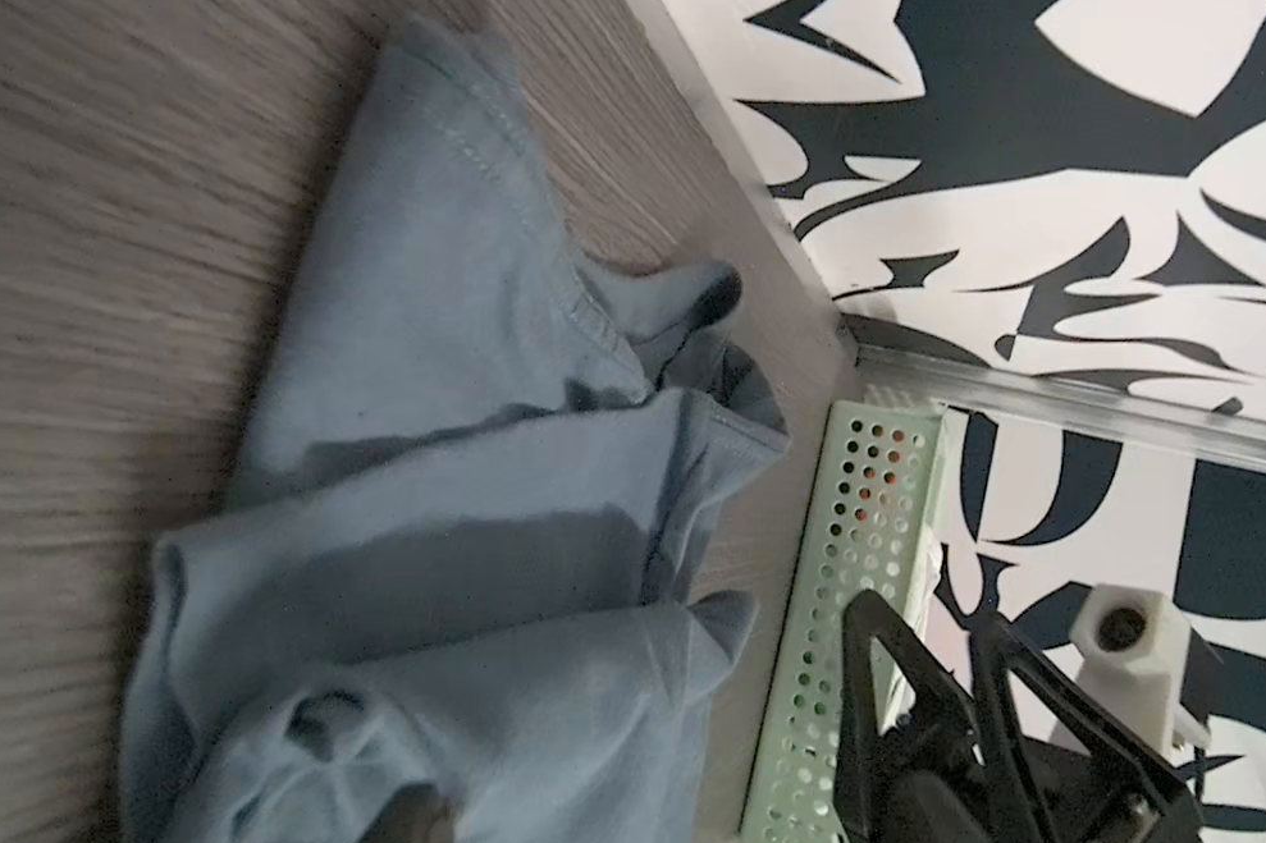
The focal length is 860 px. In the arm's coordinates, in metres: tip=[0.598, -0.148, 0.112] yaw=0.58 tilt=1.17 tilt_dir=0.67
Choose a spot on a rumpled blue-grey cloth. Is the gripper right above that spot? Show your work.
Rumpled blue-grey cloth: at (464, 404)
Where the gripper would land: (101, 630)
Error right in the picture ≈ 0.079 m
Error up in the picture ≈ 0.000 m
Picture right, in the arm's axes = (cos(yaw), sin(yaw)) = (cos(0.58), sin(0.58)) = (0.836, 0.548)
Picture up, in the arm's axes = (-sin(yaw), cos(yaw)) = (-0.548, 0.836)
Move = error right × picture right + error up × picture up = 0.079 × (0.836, 0.548) + 0.000 × (-0.548, 0.836) = (0.066, 0.043) m
Target = tip + move = (0.598, -0.148) + (0.066, 0.043) = (0.664, -0.105) m
Distance to move = √(0.066² + 0.043²) = 0.079 m
Lined up (within 0.02 m)? 0.079 ≥ 0.02, so no
